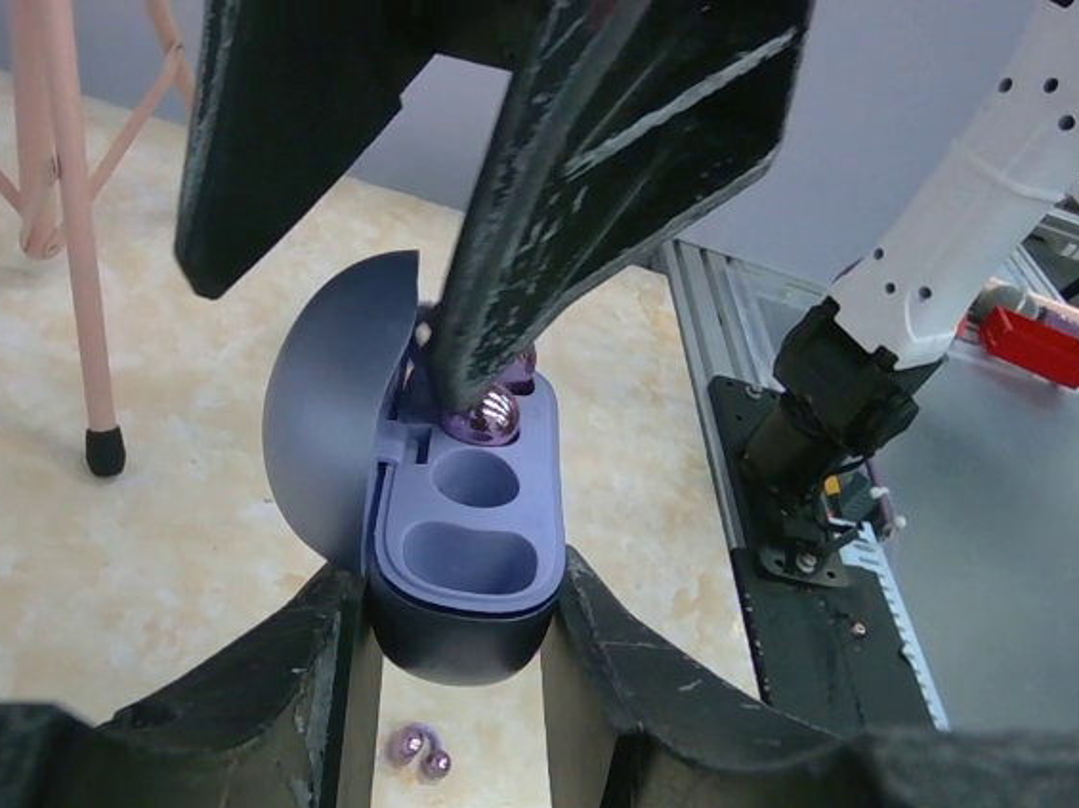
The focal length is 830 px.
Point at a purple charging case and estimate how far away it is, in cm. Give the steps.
Pixel: (424, 510)
Edge pixels: (308, 306), (547, 626)
Span in the image = √((547 − 308)² + (626 − 306)²) = 399 px
Actual span ≈ 6.1 cm
Distance from the camera = focal length × actual span / span in the image = 830 × 6.1 / 399 = 12.7 cm
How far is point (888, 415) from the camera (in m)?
0.509
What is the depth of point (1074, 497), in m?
0.736
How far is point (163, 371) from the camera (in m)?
0.510
